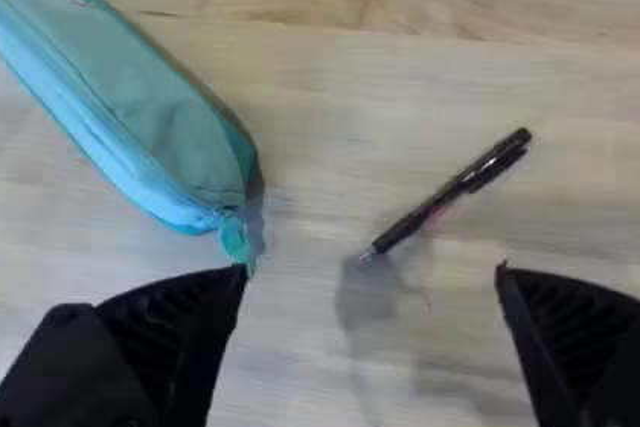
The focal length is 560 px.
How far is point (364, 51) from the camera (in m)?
0.389
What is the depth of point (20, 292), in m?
0.418
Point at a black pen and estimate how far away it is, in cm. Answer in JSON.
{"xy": [509, 150], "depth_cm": 36.5}
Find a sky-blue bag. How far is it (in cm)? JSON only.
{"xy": [168, 150], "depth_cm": 32.5}
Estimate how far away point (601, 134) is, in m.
0.368
